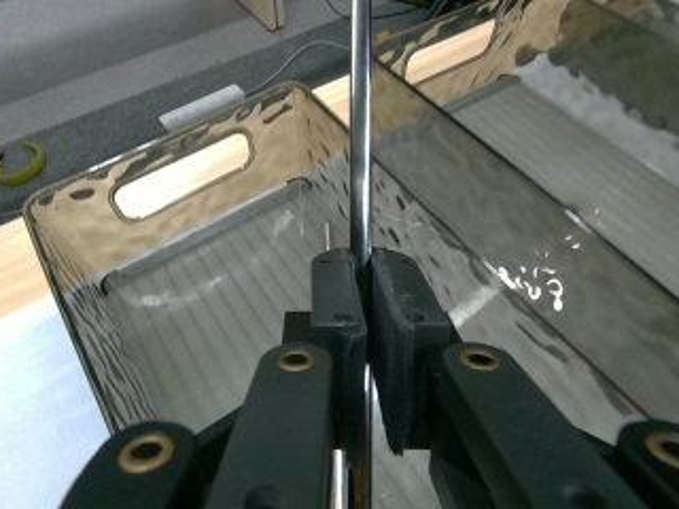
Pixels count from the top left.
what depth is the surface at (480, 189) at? 24.7 cm.
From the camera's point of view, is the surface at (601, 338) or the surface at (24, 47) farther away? The surface at (24, 47).
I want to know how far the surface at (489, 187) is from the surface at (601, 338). 9.0 cm.
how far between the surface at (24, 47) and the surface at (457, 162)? 192.4 cm.
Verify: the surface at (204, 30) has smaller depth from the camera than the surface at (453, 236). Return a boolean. False
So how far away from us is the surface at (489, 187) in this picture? 24.1 cm.
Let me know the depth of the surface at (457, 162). 25.4 cm.
